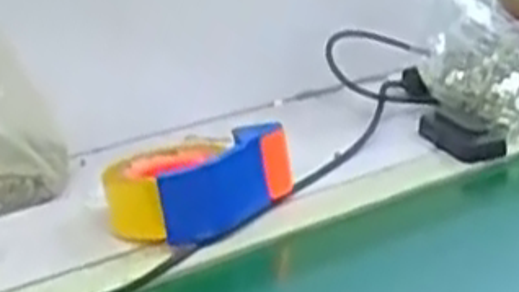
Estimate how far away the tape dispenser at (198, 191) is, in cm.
88.1
